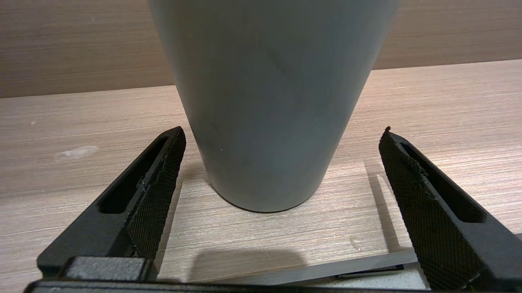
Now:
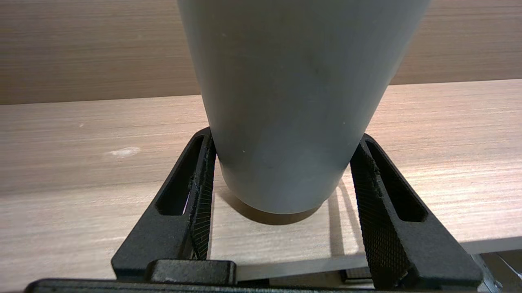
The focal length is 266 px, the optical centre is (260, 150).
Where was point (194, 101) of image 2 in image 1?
[163, 92]
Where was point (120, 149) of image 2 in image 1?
[75, 149]
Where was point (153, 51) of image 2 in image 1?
[111, 37]
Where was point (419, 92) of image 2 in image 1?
[410, 75]
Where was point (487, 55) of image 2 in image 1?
[482, 33]
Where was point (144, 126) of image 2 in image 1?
[104, 122]
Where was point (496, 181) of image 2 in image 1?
[495, 171]
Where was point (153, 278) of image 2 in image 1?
on the gripper
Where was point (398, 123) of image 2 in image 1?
[387, 110]
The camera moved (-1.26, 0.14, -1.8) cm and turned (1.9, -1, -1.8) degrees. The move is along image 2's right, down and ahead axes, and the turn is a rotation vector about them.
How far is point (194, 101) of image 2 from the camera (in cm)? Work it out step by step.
In image 1: (163, 92)
Lens distortion: small
Without the rotation = (163, 92) rotated by (-1.9, 1, 1.8) degrees = (171, 99)
Disparity in x = 171 - 194 = -23 px
Pixels from centre = 171 - 260 = -89 px
Depth = (focal length * move right - pixels from centre * move ahead) / disparity = (266 * (-1.26) - (-89) * (-1.8)) / (-23) = (-335.16 - 160.2) / (-23) = -495.36 / (-23) = 21.5 cm
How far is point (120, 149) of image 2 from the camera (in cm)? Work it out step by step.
In image 1: (75, 149)
Lens distortion: small
Without the rotation = (75, 149) rotated by (-1.9, 1, 1.8) degrees = (82, 152)
Disparity in x = 82 - 120 = -38 px
Pixels from centre = 82 - 260 = -178 px
Depth = (focal length * move right - pixels from centre * move ahead) / disparity = (266 * (-1.26) - (-178) * (-1.8)) / (-38) = (-335.16 - 320.4) / (-38) = -655.56 / (-38) = 17.3 cm
